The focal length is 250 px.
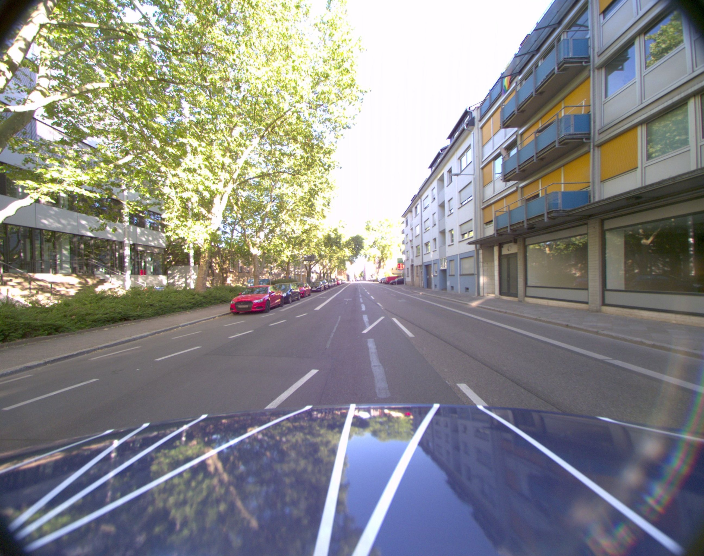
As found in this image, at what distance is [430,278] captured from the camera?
3100cm

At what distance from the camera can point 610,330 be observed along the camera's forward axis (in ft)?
22.9

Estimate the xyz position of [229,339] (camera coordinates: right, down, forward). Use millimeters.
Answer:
(-3748, 1767, 7485)

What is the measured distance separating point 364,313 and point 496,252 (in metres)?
9.53

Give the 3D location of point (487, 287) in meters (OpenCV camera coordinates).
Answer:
(9.16, 0.42, 16.88)

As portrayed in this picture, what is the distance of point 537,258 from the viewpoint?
12.7 metres

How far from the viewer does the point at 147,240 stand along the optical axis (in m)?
25.5

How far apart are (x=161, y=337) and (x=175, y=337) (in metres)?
0.52

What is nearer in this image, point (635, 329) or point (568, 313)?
point (635, 329)

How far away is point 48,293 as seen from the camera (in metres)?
12.4

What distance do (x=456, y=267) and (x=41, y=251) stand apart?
104 feet

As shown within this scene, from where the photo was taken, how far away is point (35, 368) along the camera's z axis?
5244 mm

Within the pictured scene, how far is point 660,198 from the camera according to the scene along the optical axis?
6659 millimetres

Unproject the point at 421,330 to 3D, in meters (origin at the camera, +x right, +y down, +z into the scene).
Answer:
(2.15, 1.57, 7.76)

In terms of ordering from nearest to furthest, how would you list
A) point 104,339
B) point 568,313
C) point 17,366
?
point 17,366 → point 104,339 → point 568,313

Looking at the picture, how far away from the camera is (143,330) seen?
892cm

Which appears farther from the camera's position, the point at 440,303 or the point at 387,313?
the point at 440,303

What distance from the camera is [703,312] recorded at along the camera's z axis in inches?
247

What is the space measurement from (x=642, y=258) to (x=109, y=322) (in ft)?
78.4

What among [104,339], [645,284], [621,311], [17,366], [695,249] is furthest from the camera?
[695,249]

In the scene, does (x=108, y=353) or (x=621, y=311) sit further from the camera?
(x=621, y=311)

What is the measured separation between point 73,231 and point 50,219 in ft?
4.83

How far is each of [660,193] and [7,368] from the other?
51.1 ft
